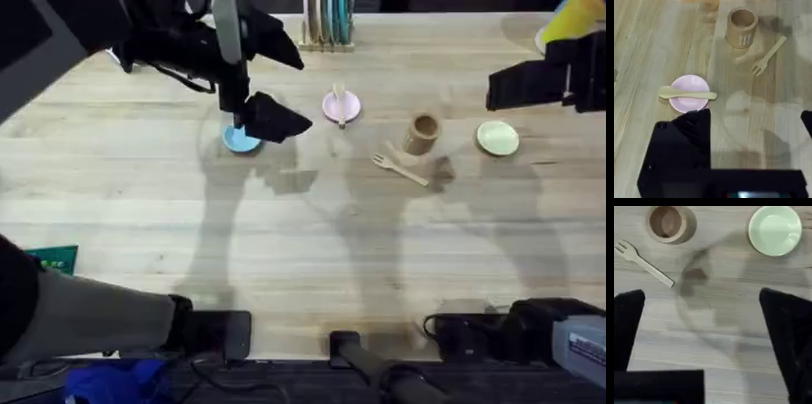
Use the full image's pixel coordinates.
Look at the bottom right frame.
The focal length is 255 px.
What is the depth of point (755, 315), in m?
0.412
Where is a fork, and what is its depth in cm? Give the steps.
Location: (643, 264)
Endpoints: (616, 242), (674, 284)
Size in the image = √((674 - 616)² + (284 - 242)²) = 72 px
True size ≈ 11.6 cm
Distance = focal length × true size / size in the image = 255 × 11.6 / 72 = 41.1 cm
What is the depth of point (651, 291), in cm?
41.8
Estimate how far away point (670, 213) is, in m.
0.388
